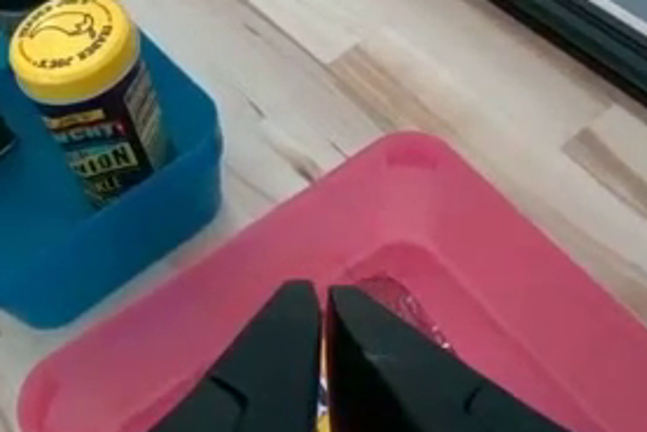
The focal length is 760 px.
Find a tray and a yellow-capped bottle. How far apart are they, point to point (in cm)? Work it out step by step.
Tray: at (43, 253), depth: about 29.4 cm
Yellow-capped bottle: at (73, 50), depth: about 28.3 cm
Difference in the image plane: about 7.8 cm
Depth difference = 29.4 - 28.3 = 1.1 cm
Straight-line distance = sqrt(difference in the image plane^2 + depth difference^2) = sqrt(7.8^2 + 1.1^2) = 7.9 cm
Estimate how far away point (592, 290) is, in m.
0.257
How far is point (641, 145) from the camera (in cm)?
35.8
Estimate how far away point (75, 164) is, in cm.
32.7
